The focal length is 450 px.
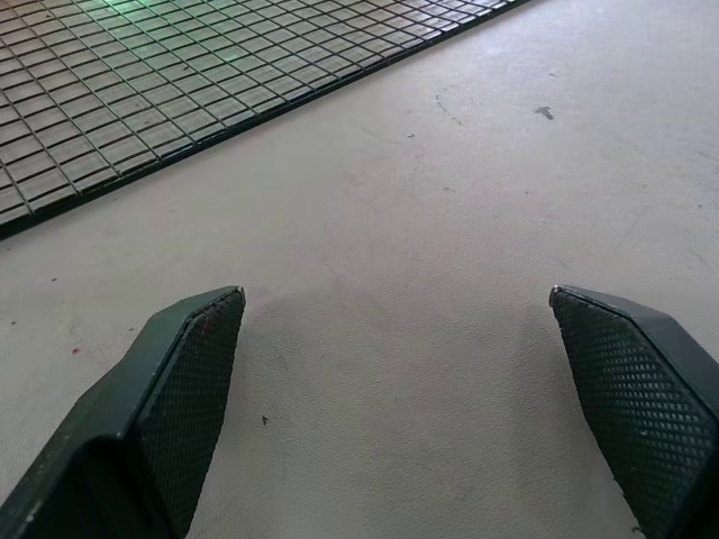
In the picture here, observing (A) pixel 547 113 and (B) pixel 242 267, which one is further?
(A) pixel 547 113

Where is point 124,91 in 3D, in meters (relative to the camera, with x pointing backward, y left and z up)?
(-0.171, 0.091, 0.070)

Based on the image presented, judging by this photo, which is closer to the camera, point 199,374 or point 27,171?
point 199,374

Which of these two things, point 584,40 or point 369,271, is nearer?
point 369,271

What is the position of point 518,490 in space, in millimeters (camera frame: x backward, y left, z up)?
(-85, -31, -42)

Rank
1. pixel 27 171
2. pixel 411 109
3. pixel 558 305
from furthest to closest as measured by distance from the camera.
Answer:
pixel 411 109, pixel 27 171, pixel 558 305

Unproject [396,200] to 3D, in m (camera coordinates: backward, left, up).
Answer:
(-0.139, -0.012, 0.022)

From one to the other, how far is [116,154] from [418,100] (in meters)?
0.113

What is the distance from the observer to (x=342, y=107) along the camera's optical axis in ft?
0.572

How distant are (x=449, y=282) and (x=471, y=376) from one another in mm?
27

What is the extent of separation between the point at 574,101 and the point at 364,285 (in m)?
0.129

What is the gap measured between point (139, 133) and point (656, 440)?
0.167m

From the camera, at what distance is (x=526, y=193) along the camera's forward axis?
14.2 centimetres

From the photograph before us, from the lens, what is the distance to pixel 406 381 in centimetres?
10.0

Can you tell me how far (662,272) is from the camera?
12.0cm

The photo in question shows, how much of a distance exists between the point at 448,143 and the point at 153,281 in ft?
0.354

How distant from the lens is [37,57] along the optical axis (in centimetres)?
18.6

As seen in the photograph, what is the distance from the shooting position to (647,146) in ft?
0.523

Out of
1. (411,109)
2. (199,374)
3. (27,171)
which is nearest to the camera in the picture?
(199,374)

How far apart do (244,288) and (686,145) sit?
0.535 feet

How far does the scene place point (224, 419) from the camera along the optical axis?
93 mm

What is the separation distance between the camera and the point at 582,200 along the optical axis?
140 mm

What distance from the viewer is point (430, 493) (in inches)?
3.33
